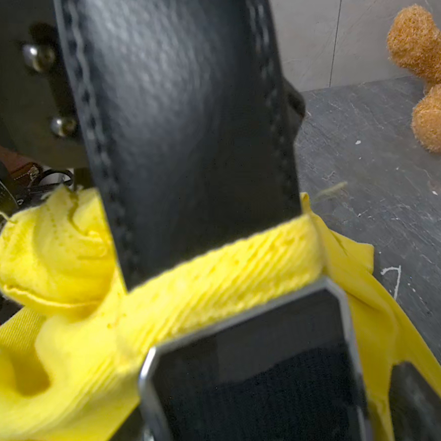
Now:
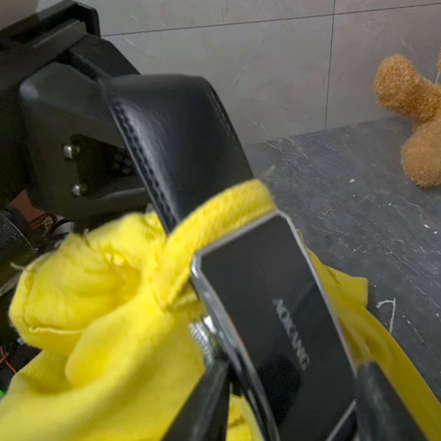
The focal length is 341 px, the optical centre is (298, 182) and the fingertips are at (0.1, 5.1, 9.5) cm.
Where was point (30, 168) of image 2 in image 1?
out of view
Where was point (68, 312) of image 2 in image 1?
[49, 283]
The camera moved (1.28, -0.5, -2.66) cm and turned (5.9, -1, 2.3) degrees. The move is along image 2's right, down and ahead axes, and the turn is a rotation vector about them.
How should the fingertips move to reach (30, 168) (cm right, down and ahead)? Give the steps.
In image 1: out of view, so can't triangulate
Depth by eye ≈ 13.7 cm
Right of the camera = (x - centre x) · depth / focal length = (30 - 298) · 13.7 / 341 = -10.8 cm
Down from the camera = (y - centre y) · depth / focal length = (168 - 182) · 13.7 / 341 = -0.6 cm
Offset = (right, down, depth) - fingertips = (-10.8, -0.6, 13.7) - (0.1, 5.1, 9.5) = (-10.9, -5.7, 4.2) cm
Between the fingers? no
